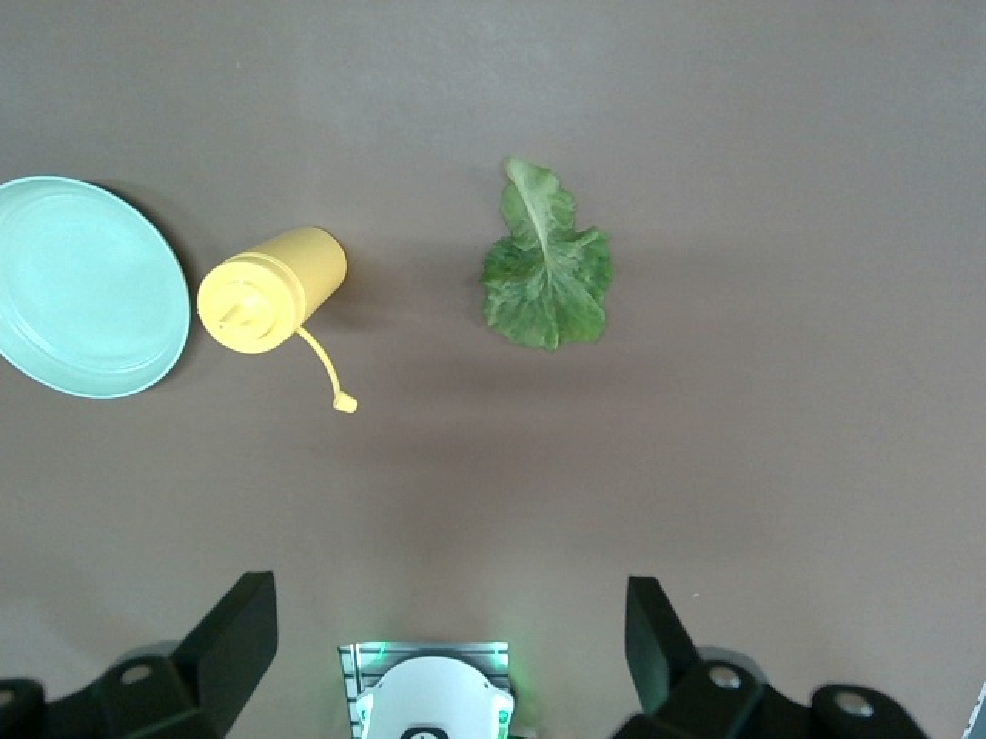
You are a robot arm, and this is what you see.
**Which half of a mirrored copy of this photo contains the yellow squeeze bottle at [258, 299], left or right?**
Right

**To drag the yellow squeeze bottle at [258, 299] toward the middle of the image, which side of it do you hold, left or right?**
Right

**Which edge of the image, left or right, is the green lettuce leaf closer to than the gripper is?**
Right

